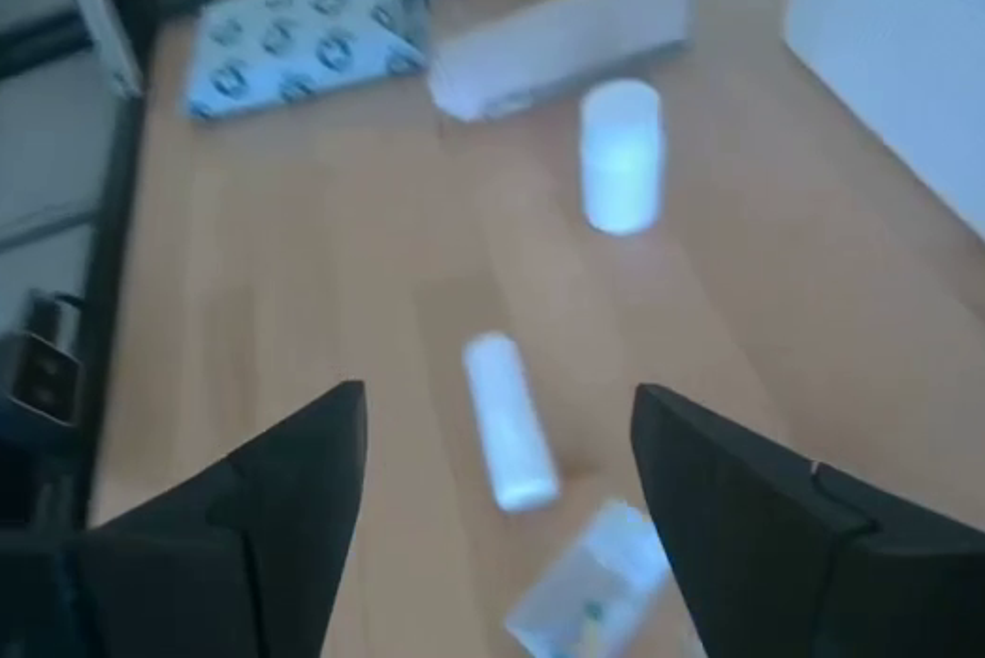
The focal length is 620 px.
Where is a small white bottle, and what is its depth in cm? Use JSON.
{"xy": [620, 108], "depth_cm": 27.8}
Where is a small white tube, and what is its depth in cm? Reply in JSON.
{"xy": [524, 477], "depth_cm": 24.7}
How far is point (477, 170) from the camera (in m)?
0.38
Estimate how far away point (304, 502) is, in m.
0.07
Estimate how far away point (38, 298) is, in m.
0.34
